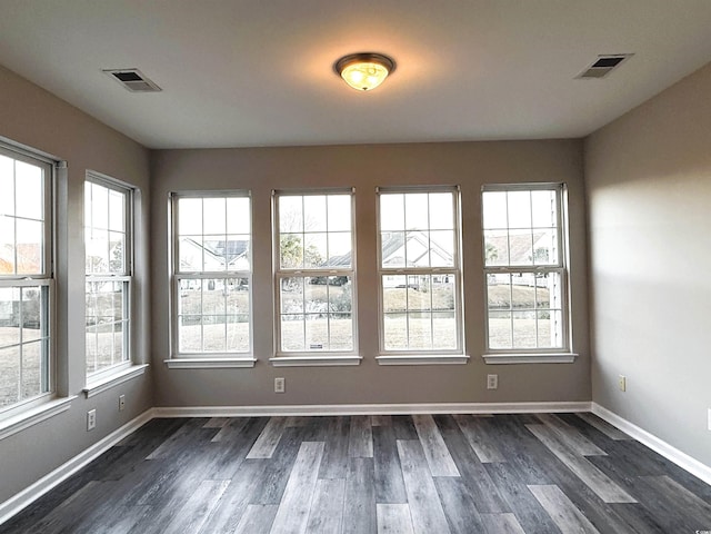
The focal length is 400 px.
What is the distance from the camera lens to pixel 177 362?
3.81 m

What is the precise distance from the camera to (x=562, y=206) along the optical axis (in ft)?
12.6

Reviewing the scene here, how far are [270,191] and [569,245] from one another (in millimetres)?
2868

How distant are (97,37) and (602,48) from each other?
2.70 m

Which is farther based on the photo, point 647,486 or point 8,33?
point 647,486

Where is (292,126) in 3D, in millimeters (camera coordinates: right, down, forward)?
(-517, -1159, 3326)

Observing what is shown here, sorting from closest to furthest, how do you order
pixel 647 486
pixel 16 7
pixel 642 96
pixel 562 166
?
pixel 16 7 < pixel 647 486 < pixel 642 96 < pixel 562 166

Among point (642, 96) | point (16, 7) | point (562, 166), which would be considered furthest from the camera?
point (562, 166)

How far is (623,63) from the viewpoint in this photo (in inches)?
95.2

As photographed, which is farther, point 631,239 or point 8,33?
point 631,239

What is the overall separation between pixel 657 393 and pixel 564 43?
8.20ft

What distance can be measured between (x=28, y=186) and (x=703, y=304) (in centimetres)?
437

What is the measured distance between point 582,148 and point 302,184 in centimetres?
265

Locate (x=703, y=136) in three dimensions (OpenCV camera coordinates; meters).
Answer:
(2.16, -0.81, 2.50)

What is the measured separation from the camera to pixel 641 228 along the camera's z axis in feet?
10.0

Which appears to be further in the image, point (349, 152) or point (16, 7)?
point (349, 152)

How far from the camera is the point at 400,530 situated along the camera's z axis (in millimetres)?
2074

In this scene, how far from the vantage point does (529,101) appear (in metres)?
2.95

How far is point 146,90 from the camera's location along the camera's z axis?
2674mm

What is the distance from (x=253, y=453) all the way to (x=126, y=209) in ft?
7.91

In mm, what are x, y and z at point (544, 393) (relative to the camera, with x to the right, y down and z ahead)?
(1771, 1179, 3771)

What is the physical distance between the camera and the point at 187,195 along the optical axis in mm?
3926

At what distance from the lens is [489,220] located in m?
3.87
